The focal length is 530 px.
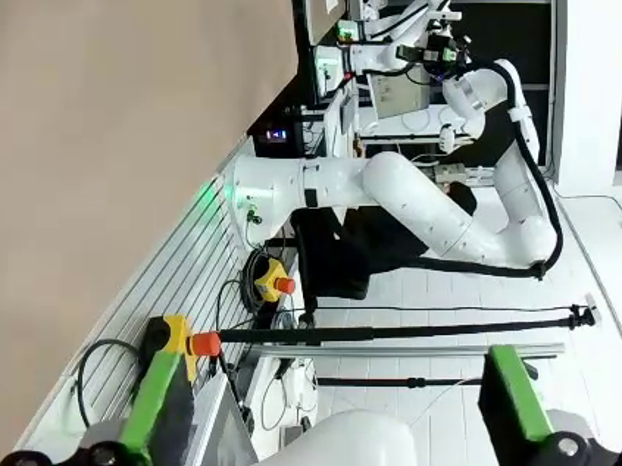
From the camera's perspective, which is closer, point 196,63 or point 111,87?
point 111,87

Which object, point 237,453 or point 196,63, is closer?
point 196,63

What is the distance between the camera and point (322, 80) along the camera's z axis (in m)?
2.07

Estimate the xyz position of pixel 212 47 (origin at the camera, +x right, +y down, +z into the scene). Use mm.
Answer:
(-137, -252, 694)

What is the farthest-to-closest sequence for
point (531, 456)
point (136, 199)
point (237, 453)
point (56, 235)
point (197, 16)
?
point (237, 453) → point (197, 16) → point (136, 199) → point (56, 235) → point (531, 456)

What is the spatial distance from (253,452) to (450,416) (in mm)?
1567

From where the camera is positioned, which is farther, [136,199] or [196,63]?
[196,63]

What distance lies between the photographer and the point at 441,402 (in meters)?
2.42

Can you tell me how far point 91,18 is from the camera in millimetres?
411

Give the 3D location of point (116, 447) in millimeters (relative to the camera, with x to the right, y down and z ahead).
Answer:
(-43, 47, 106)

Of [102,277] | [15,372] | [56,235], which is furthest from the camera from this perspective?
[102,277]

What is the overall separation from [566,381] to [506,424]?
8.776ft

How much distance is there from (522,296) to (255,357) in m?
2.31

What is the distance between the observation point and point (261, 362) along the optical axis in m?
1.17

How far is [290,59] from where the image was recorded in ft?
3.76

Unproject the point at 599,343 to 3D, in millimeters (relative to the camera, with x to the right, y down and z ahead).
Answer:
(1536, 607, 2534)

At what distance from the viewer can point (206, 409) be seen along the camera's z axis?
0.87 m

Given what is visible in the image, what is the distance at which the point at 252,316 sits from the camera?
126.2 cm

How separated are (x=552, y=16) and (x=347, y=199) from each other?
3.49 metres

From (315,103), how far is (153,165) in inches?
62.92

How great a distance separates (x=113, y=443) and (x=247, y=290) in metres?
1.11

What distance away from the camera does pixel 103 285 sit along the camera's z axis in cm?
44.0

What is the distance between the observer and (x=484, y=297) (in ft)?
10.04
